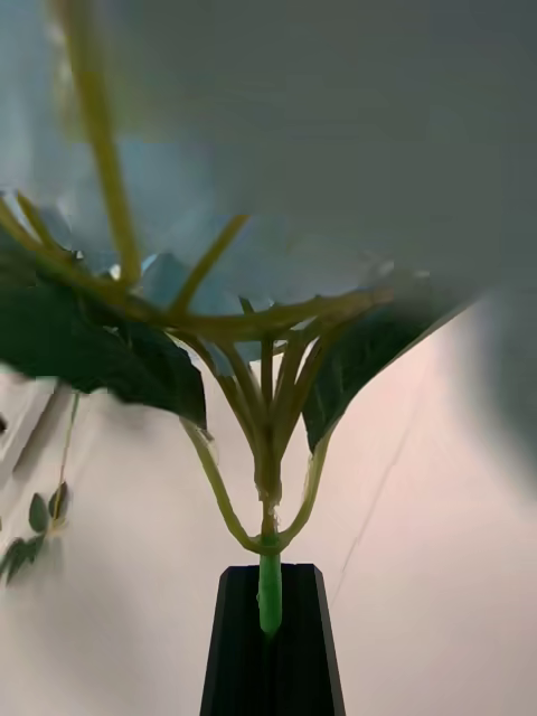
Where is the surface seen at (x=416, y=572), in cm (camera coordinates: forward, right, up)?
(29.6, 10.5, -14.5)

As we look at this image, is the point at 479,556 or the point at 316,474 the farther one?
the point at 316,474

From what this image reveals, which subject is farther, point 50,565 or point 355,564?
point 50,565

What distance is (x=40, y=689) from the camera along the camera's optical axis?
1.530 ft

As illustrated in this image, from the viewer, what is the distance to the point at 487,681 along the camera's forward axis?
0.845 feet

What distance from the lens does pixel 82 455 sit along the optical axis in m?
0.55

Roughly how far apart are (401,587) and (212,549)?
17.2 centimetres

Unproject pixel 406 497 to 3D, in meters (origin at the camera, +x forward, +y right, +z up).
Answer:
(0.315, 0.103, -0.099)

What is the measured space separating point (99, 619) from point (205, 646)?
146 millimetres

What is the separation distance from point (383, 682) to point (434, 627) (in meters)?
0.05

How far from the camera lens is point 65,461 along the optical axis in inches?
22.28

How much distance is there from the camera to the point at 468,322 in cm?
32.8

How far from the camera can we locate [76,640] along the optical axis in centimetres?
45.8

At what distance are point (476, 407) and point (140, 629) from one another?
36.4 centimetres

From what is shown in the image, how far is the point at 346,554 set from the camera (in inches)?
12.89

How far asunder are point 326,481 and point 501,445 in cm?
13.2

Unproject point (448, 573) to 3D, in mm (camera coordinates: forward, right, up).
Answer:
(286, 122, -140)

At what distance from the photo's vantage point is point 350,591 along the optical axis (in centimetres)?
31.7

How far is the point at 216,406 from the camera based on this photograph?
0.45 m

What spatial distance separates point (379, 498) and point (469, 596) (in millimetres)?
82

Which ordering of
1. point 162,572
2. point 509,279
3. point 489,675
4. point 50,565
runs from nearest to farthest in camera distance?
1. point 489,675
2. point 509,279
3. point 162,572
4. point 50,565

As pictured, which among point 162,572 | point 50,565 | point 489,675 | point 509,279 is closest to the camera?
point 489,675

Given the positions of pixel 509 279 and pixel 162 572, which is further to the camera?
pixel 162 572
